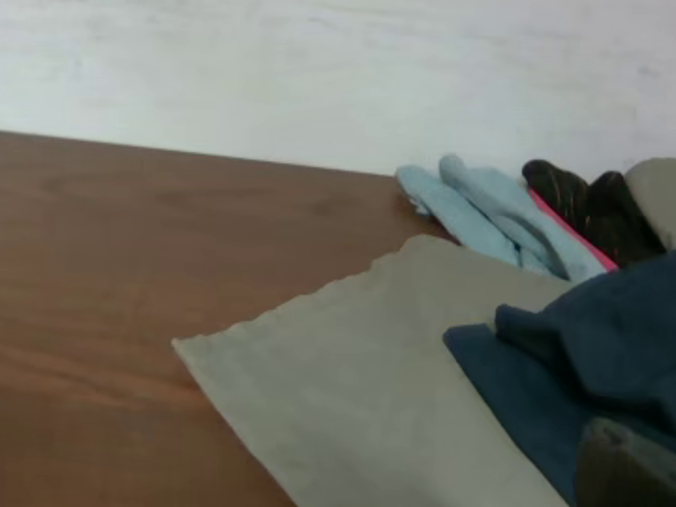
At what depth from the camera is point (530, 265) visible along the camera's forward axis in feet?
1.545

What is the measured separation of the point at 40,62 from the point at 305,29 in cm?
25.6

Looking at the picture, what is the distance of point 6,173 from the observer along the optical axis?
0.511 meters

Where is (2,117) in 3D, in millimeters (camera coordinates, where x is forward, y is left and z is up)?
(583, 340, 139)

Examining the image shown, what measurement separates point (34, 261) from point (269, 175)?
9.37 inches

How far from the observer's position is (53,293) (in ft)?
1.249

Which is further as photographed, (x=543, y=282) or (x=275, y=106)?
(x=275, y=106)

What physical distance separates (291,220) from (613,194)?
26.9 cm

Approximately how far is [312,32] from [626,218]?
30.4cm

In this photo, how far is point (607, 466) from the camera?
90mm

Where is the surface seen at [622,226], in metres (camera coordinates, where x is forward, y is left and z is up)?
(0.511, -0.225, 0.022)

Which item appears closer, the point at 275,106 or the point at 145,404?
the point at 145,404

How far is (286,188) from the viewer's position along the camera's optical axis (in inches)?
21.91

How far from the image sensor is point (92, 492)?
0.264m

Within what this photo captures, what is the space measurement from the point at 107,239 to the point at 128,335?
0.380 ft

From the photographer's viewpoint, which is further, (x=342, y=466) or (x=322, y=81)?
(x=322, y=81)

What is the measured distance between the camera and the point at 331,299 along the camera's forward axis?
417 millimetres

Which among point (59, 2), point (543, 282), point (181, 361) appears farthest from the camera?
point (59, 2)

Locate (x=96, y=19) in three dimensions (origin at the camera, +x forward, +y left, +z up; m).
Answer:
(0.533, 0.220, 0.214)

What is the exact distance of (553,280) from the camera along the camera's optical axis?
0.453 m

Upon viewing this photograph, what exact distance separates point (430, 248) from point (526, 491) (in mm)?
212

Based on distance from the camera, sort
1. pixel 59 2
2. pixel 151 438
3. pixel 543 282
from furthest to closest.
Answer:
pixel 59 2 → pixel 543 282 → pixel 151 438

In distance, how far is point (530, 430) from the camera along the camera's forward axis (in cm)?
33.1
